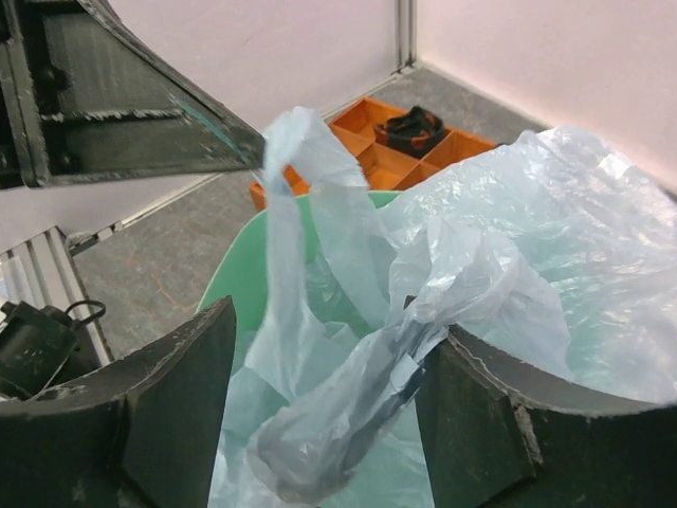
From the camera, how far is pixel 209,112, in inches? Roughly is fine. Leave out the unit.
7
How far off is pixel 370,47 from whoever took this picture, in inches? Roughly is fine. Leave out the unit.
34
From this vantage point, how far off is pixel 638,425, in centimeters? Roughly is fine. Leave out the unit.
4
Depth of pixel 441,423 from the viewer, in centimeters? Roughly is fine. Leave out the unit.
10
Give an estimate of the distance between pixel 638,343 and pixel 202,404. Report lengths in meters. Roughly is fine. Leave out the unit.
0.17
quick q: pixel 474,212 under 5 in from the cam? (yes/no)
No
